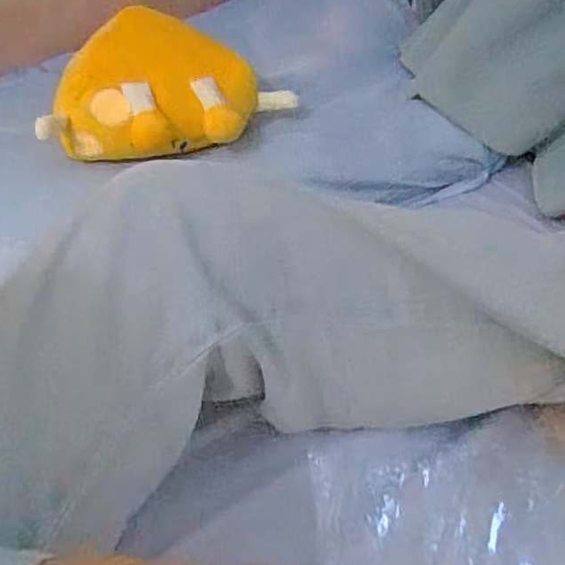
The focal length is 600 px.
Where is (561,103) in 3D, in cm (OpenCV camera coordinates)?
(28.1, -18.4, 58.8)

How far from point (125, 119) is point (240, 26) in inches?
13.42

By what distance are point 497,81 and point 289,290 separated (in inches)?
14.75

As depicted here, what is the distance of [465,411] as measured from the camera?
18.11 inches

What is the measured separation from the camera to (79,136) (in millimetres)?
569

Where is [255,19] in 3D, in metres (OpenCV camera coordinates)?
(-0.039, -0.375, 0.808)

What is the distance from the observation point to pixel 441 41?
0.624 meters

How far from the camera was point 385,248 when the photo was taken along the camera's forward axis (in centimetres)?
40.8

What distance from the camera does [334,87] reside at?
678 mm

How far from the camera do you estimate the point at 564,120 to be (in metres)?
0.598

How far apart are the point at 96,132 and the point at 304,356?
0.315 meters

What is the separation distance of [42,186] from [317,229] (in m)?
0.320

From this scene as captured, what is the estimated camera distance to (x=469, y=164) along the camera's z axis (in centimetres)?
64.9

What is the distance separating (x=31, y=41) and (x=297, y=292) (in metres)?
0.667

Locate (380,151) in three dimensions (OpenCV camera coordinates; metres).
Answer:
(0.105, -0.143, 0.628)

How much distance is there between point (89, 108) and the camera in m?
0.554

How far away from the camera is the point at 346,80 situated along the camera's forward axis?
680mm

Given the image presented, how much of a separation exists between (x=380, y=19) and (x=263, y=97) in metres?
0.316
